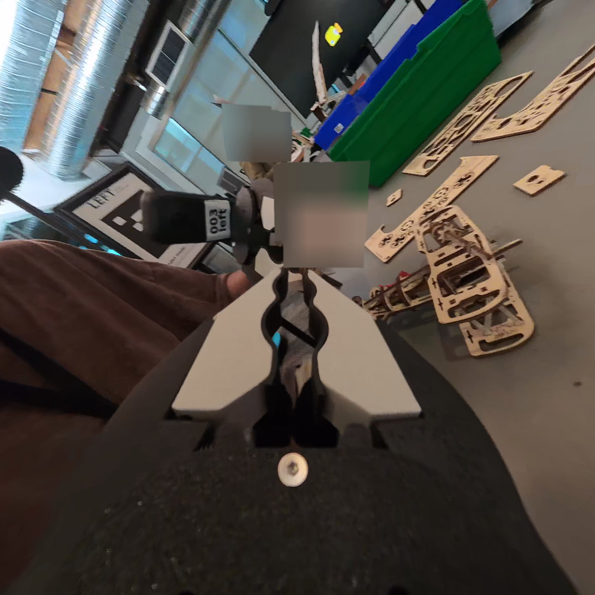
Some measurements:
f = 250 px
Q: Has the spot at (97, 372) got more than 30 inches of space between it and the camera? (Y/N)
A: N
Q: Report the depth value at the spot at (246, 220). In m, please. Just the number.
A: 0.236
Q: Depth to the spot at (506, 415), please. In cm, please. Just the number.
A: 14.6
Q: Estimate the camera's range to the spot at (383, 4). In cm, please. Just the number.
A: 137.2
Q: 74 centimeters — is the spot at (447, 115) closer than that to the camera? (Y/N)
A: Y
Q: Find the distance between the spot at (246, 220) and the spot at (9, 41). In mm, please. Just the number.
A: 3266
